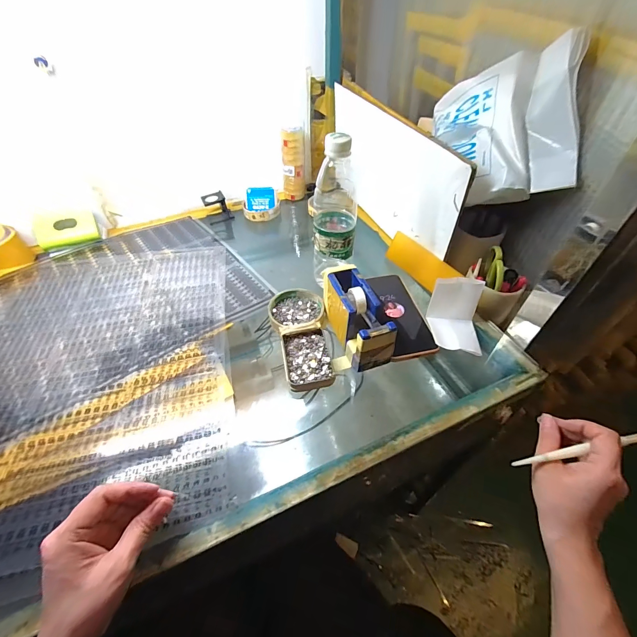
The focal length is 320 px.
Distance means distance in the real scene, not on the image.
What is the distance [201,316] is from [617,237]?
50.7 centimetres

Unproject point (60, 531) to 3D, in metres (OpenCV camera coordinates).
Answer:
(-0.198, 0.163, 0.243)

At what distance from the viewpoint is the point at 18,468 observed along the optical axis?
1.110 feet

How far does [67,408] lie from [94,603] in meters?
0.230

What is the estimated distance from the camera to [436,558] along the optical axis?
3.039 ft

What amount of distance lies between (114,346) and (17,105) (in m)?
0.536

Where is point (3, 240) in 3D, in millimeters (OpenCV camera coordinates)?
(-585, -144, 587)

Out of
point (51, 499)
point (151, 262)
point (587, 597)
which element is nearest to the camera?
point (587, 597)

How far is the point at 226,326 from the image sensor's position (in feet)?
1.538

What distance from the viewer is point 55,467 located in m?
0.338

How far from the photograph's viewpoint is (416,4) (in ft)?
2.062

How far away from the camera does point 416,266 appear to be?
544 mm

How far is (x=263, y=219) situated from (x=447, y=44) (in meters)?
0.458

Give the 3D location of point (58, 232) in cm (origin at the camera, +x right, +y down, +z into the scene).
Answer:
(-48.8, -16.1, 59.2)

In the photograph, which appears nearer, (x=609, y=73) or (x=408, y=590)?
(x=609, y=73)

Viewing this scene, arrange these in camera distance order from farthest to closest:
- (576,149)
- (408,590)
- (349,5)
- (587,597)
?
(408,590) → (349,5) → (576,149) → (587,597)

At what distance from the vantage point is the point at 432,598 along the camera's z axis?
2.869 ft

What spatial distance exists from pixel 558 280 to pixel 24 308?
77.1cm

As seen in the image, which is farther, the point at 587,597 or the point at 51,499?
the point at 51,499

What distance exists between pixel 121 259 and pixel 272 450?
0.440 metres

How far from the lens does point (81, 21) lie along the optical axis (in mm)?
612

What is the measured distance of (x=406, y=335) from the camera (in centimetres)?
67.2

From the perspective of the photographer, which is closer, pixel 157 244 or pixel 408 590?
pixel 157 244
